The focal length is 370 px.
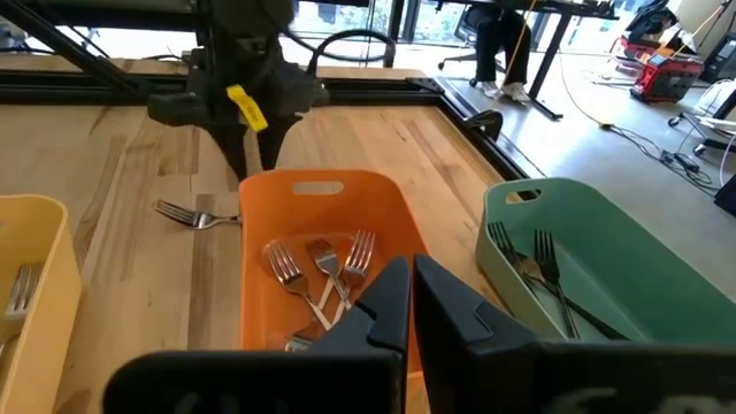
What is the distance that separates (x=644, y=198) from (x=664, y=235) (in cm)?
33.8

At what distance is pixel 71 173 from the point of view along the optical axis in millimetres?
413

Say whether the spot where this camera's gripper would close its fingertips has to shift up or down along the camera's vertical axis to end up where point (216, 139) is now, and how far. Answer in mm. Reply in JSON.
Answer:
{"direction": "up", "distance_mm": 87}

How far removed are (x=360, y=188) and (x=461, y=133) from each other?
33.0cm

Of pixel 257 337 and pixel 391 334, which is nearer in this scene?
pixel 391 334

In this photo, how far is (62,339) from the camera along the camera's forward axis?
259 millimetres

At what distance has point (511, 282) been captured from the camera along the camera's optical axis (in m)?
0.34

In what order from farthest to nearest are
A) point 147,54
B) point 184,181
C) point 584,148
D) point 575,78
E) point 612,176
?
1. point 575,78
2. point 584,148
3. point 612,176
4. point 147,54
5. point 184,181

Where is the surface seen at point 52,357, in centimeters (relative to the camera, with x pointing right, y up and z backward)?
(-20.8, -9.6, -23.9)

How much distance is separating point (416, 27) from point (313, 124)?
323.3 centimetres

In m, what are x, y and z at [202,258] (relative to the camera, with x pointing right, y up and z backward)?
(-0.162, -0.047, -0.352)

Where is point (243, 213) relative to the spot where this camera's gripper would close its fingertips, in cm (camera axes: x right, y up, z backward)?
(-12.1, 1.4, -20.4)

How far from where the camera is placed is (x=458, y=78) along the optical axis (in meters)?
3.35

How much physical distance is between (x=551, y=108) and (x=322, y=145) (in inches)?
121.59

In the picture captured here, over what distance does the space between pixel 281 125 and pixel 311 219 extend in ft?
0.36

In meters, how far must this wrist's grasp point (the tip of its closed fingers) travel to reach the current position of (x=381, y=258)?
0.26

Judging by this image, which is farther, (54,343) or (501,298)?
(501,298)

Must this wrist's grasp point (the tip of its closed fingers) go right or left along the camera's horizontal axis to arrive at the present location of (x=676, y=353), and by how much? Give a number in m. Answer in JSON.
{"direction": "right", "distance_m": 0.018}

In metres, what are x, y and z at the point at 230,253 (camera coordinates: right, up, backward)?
(-0.140, -0.044, -0.361)

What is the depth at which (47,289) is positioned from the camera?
230mm

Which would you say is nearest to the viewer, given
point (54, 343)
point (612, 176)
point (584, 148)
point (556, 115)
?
point (54, 343)

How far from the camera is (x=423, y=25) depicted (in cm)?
339.9

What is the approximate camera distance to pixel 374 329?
2.50 inches

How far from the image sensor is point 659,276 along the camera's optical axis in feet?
1.13

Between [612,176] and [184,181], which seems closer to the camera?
[184,181]

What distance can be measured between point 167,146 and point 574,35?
4.25 m

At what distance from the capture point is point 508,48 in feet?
9.96
